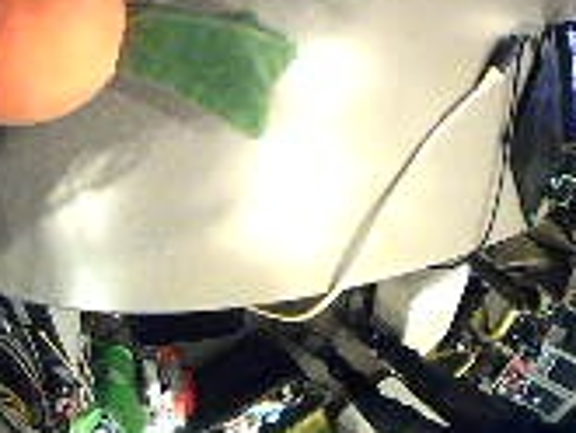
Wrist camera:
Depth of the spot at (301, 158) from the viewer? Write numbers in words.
fifteen centimetres
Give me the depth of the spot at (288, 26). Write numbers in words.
eleven centimetres
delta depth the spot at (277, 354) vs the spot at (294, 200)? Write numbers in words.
ninety-five centimetres
